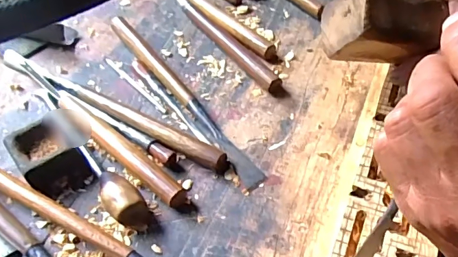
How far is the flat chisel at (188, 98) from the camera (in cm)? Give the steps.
Opposite edges: (111, 18), (259, 185)
True size ≈ 21.3 cm
Size in the image = √((259 − 111)² + (185 − 18)²) = 223 px
Focal length ≈ 420 px
Distance from the camera = focal length × true size ÷ size in the image = 420 × 21.3 ÷ 223 = 40.1 cm
